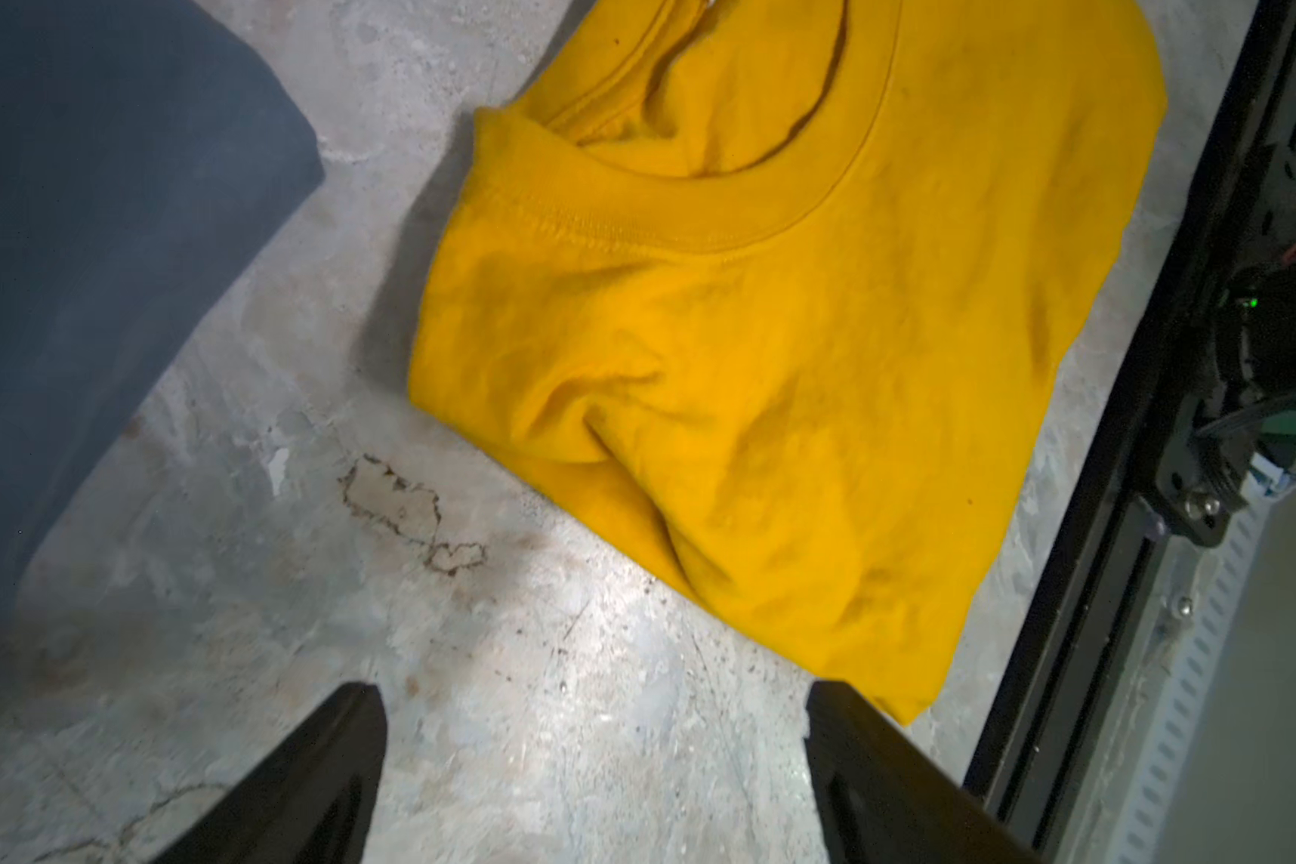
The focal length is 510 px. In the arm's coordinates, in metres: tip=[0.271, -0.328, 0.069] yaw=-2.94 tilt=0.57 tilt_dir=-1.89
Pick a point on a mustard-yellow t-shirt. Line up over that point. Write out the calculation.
Mustard-yellow t-shirt: at (776, 254)
Spot straight below the gripper: (534, 594)
Gap right in the image ≈ 0.073 m
Gap up in the image ≈ 0.097 m
Image right, in the arm's axes = (cos(yaw), sin(yaw)) = (cos(-2.94), sin(-2.94)) = (-0.980, -0.200)
Image up, in the arm's axes = (-sin(yaw), cos(yaw)) = (0.200, -0.980)
Move = gap right × image right + gap up × image up = 0.073 × (-0.980, -0.200) + 0.097 × (0.200, -0.980) = (-0.052, -0.110) m
New position = tip + move = (0.271, -0.328) + (-0.052, -0.110) = (0.219, -0.438) m
Distance to move = √((-0.052)² + (-0.110)²) = 0.122 m
Already lined up (within 0.02 m)? 0.122 ≥ 0.02, so no
